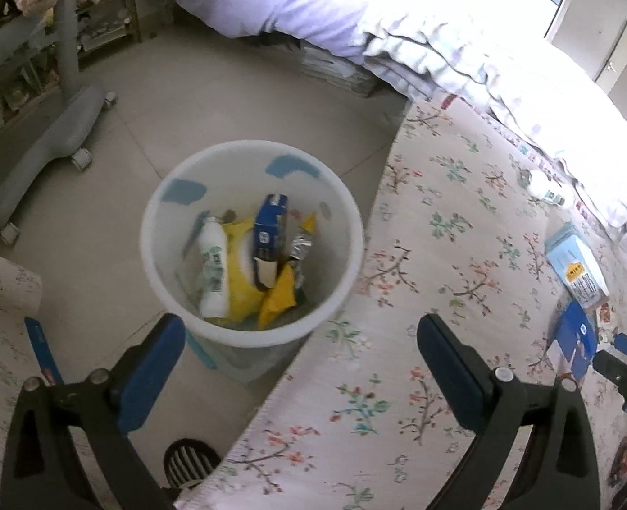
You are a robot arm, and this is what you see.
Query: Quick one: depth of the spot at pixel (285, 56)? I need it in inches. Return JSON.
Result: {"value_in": 34.6}
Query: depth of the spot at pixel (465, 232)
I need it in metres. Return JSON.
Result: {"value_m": 0.237}
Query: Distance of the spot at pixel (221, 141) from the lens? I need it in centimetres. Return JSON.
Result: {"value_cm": 64.2}
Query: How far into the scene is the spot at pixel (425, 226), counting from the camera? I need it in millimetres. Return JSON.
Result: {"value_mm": 230}
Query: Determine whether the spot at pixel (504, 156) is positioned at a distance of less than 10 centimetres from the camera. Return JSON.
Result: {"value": false}
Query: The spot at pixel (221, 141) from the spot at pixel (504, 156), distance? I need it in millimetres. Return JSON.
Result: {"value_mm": 627}
